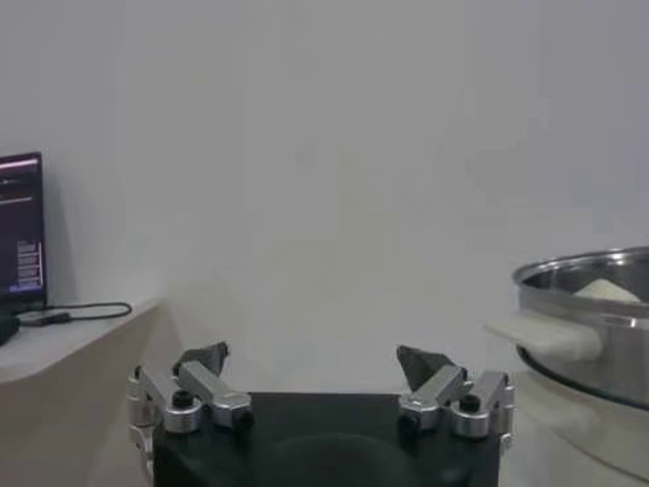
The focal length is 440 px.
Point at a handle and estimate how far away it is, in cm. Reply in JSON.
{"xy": [555, 339], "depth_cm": 31.5}
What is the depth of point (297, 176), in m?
0.693
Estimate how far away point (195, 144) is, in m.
0.704
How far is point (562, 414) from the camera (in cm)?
32.4
